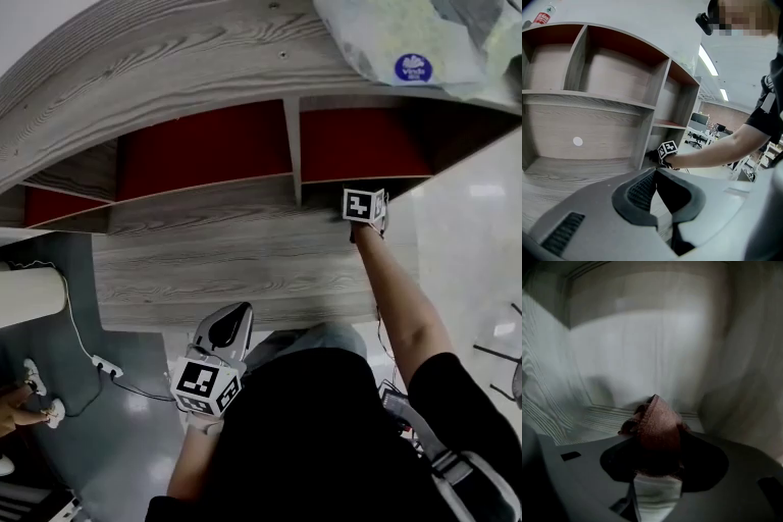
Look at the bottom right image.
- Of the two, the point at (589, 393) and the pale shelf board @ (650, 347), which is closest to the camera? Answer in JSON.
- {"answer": "pale shelf board @ (650, 347)"}
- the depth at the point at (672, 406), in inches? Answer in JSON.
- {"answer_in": 5.9}
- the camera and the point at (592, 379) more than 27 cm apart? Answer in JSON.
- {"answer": false}
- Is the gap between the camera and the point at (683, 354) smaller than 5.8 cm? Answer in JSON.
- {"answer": false}
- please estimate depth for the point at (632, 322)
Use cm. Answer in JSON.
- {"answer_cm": 8.5}
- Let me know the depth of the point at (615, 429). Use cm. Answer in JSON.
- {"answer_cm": 13.6}
